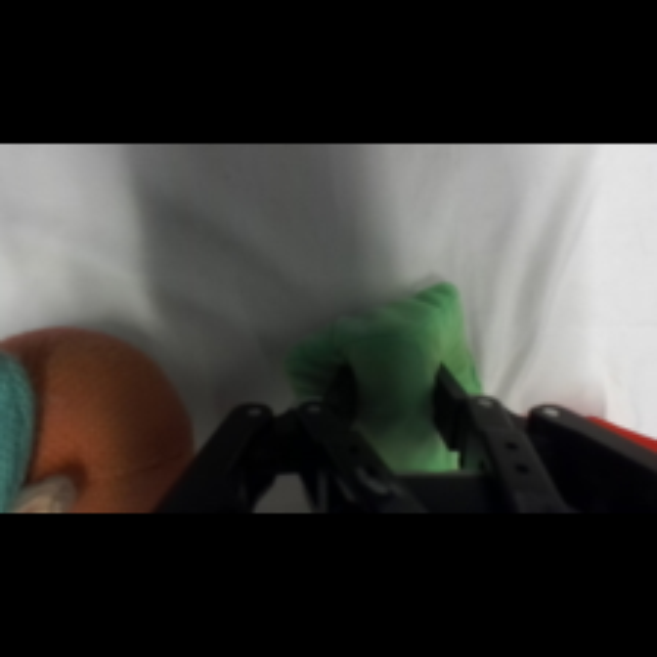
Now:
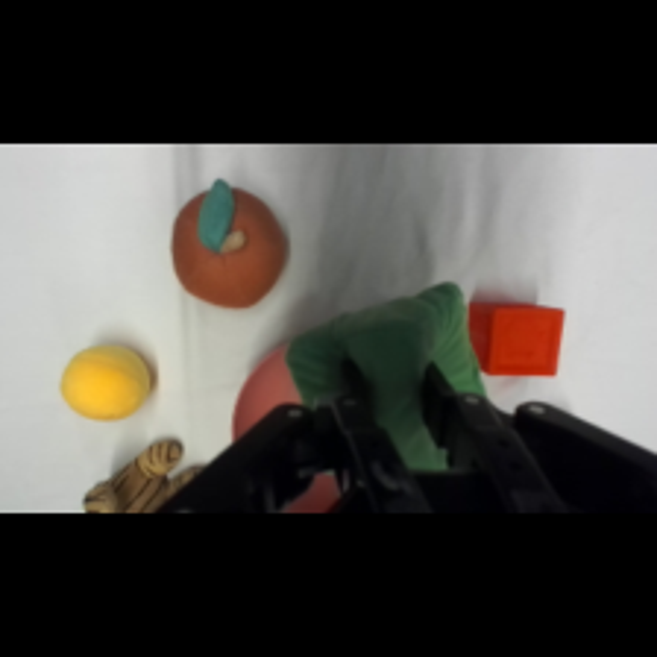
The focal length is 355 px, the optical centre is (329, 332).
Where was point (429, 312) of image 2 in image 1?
moved
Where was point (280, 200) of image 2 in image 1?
[163, 317]
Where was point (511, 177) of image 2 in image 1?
[555, 227]
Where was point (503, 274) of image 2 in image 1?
[560, 378]
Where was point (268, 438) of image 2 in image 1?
on the gripper
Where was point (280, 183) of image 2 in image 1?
[157, 284]
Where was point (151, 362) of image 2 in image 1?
out of view
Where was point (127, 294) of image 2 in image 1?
out of view
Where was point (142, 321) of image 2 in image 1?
out of view
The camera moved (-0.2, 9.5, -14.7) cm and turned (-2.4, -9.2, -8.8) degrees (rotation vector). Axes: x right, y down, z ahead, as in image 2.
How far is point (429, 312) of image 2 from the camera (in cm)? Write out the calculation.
Same point in image 1: it moved, so can't triangulate
Depth by eye ≈ 16.1 cm
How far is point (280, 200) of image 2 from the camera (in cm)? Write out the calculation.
Same point in image 1: (163, 317)
Lens distortion: small
Without the rotation = (163, 317) rotated by (2.4, 9.2, 8.8) degrees = (232, 284)
Disparity in y = 284 − 200 = 84 px
Pixels from centre = 284 − 332 = -48 px
Depth = (focal length × move down − pixels from centre × move ahead) / disparity = (355 × 9.5 − (-48) × (-14.7)) / 84 = (3372.5 − 705.6) / 84 = 2666.9 / 84 = 31.7 cm
